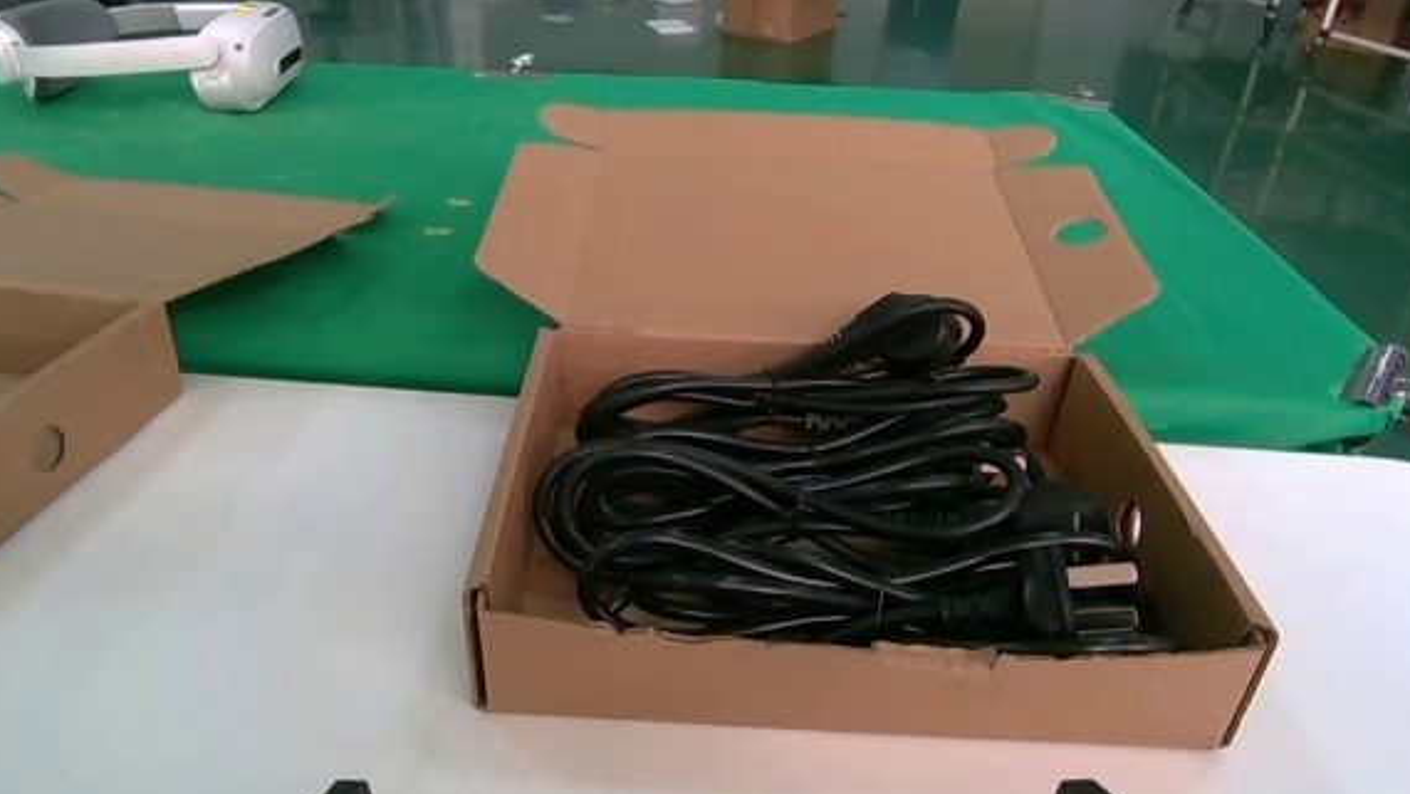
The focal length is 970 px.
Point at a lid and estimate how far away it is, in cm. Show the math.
Position in the image: (706, 226)
Edges: (493, 212), (1132, 246)
Apparent span = sqrt((1132 - 493)**2 + (246 - 212)**2) = 640 px
Physical span ~ 32.2 cm
Distance = focal length * physical span / apparent span = 970 * 32.2 / 640 = 48.8 cm
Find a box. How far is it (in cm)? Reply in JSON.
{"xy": [810, 216], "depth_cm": 51.4}
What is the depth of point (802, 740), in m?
0.312
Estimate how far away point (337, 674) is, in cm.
33.0
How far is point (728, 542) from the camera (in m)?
0.331
